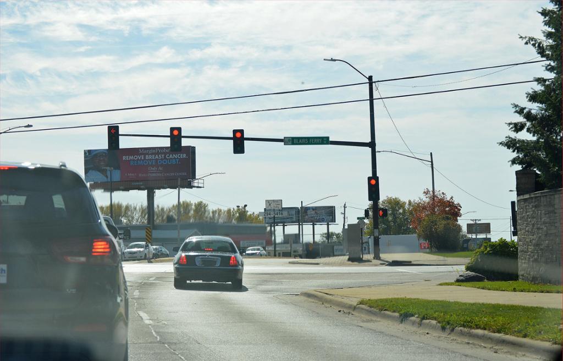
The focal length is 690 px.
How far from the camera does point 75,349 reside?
16.1ft

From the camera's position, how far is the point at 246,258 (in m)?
57.3

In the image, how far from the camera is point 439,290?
55.8 feet

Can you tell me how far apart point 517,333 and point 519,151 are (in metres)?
26.5

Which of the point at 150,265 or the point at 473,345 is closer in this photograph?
the point at 473,345

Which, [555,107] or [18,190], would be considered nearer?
[18,190]

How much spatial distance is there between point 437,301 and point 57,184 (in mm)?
9931

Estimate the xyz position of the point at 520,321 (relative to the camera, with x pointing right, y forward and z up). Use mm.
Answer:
(3507, 10148, -2058)

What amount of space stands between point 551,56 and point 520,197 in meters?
13.5

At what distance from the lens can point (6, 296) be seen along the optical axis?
4.75 meters

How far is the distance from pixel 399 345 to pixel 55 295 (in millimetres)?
5952

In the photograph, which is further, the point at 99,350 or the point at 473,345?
the point at 473,345

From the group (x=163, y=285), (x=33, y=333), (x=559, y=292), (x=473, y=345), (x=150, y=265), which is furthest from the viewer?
(x=150, y=265)

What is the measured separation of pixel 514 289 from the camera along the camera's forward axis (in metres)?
16.2

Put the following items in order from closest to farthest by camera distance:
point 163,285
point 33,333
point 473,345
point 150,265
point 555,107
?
point 33,333 → point 473,345 → point 163,285 → point 555,107 → point 150,265

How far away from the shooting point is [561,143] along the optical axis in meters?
31.9

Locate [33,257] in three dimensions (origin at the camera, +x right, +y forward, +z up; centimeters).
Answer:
(-174, 484, -54)

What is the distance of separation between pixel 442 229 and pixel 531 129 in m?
23.1

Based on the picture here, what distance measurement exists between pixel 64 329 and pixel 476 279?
16.7 metres

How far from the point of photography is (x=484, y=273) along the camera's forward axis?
2092 centimetres

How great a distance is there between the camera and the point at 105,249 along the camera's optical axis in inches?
202

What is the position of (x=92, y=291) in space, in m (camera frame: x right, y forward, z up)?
(-1.36, 4.96, -0.79)

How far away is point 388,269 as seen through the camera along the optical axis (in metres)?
30.6
